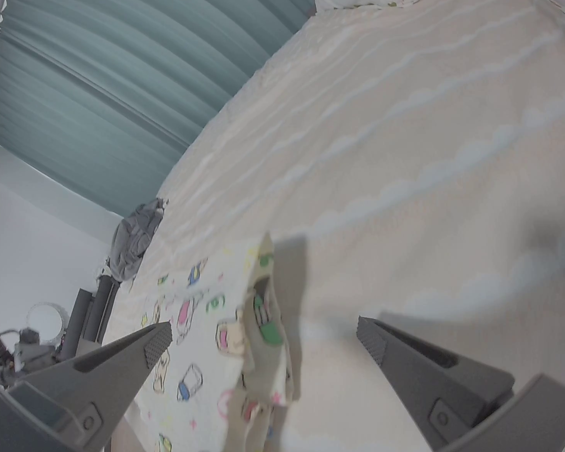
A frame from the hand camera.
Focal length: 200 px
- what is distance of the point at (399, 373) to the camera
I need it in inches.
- The point at (399, 373) sits about 2.3 in away.
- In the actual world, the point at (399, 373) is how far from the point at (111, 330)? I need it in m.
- Close to 1.079 m.
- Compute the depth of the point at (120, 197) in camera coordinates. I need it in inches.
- Approximately 75.3 in.
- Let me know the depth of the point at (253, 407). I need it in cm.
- I'd say 9.8 cm.
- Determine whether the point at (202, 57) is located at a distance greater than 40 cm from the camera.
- yes
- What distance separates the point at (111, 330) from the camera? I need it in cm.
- 63.8 cm.
